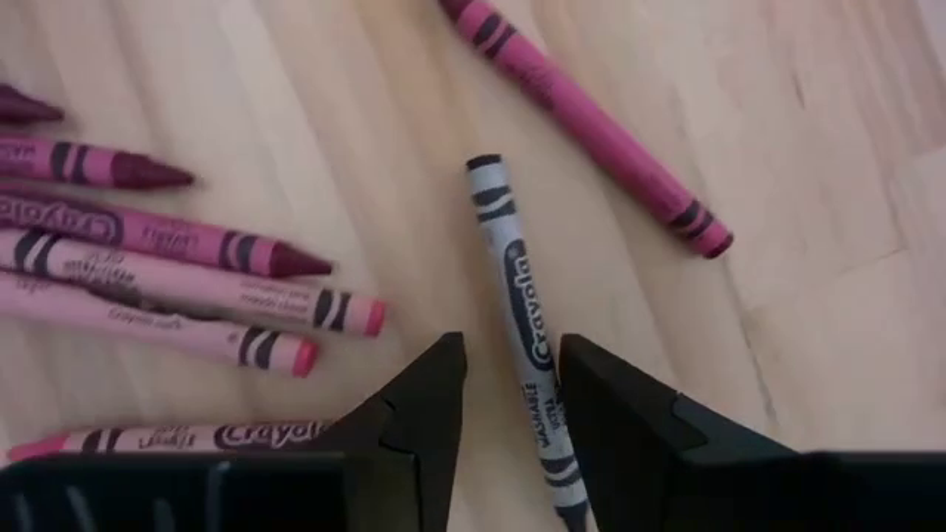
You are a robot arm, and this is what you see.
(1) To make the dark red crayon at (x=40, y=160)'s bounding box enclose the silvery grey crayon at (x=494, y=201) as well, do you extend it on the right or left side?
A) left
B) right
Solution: B) right
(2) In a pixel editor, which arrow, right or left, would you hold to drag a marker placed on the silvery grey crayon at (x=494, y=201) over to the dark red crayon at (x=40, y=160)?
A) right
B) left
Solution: B) left
